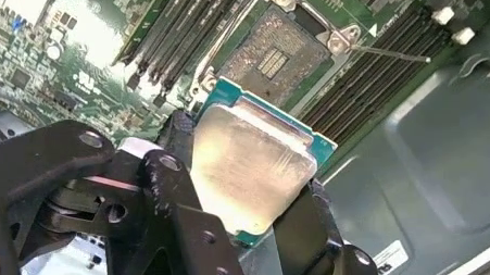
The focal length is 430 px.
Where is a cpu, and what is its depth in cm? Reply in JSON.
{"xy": [249, 169], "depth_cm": 14.2}
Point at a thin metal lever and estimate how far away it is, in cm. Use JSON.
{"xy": [400, 54], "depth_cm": 28.1}
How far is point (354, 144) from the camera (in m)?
0.320
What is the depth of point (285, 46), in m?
0.278
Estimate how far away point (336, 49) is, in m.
0.276
